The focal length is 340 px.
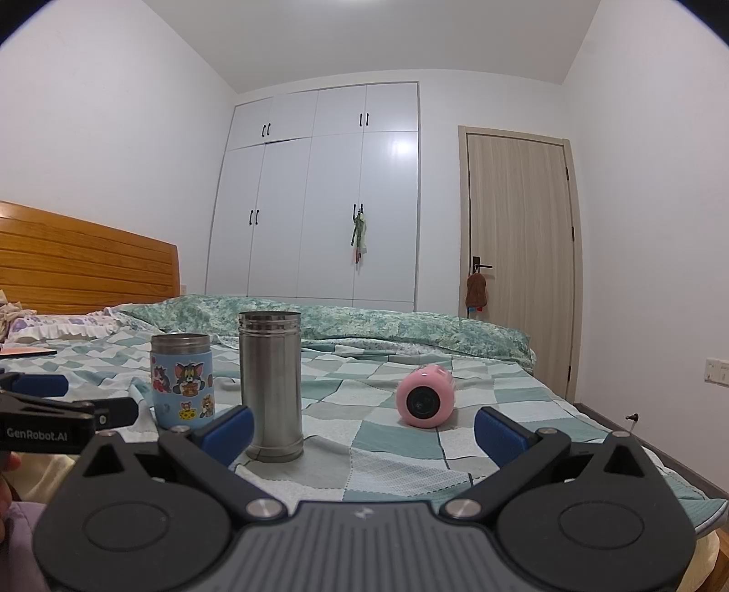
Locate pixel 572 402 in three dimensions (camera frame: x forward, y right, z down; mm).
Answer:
(2114, 1482, 538)

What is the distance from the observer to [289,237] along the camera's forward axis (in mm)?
2487

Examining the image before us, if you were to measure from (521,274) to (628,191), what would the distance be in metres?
0.977

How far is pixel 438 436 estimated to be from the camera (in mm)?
407

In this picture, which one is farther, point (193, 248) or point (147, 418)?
point (193, 248)

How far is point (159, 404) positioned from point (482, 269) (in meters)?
2.213

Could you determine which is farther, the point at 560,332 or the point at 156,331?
the point at 560,332

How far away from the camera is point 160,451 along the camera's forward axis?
2.98 inches

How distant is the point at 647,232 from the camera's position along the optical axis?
1.285m

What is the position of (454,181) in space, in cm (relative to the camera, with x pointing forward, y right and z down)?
(225.7, 62.5, -107.3)

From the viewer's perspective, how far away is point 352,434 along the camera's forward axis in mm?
399

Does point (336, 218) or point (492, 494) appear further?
point (336, 218)

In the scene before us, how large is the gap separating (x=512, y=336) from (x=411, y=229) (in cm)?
137.7

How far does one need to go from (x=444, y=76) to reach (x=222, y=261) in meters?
2.472

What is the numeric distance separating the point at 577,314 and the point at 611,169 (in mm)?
1061

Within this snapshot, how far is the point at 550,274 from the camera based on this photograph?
2140 mm

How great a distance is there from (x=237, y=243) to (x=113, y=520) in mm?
2836

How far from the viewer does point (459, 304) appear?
7.467ft

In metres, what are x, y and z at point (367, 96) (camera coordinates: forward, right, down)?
(2.361, -0.006, -1.941)

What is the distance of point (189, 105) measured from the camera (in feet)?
6.588

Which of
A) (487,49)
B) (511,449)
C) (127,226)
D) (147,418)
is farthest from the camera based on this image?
(487,49)

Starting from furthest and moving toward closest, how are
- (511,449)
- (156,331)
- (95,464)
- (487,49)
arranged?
(487,49)
(156,331)
(511,449)
(95,464)

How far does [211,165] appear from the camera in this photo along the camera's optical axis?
2483mm
